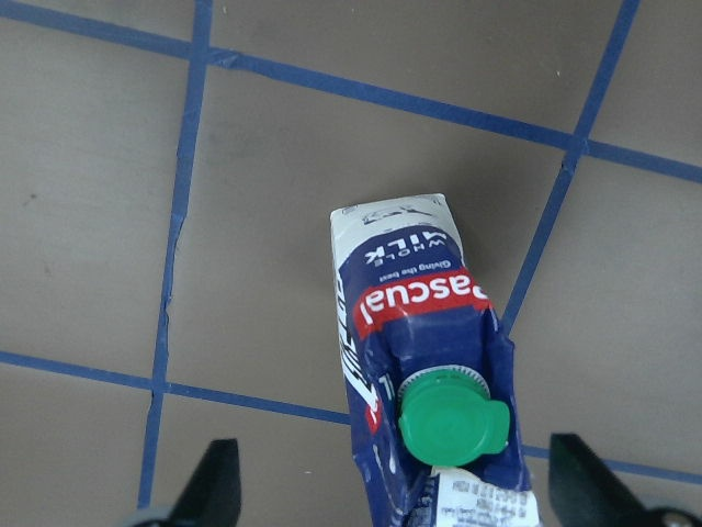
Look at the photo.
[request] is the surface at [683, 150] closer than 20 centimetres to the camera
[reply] no
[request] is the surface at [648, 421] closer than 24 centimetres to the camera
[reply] no
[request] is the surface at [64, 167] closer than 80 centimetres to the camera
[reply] yes
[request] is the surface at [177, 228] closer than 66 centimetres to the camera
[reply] yes
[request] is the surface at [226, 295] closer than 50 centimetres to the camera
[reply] yes
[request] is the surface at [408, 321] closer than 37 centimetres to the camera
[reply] yes
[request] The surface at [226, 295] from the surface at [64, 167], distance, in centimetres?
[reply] 13.1
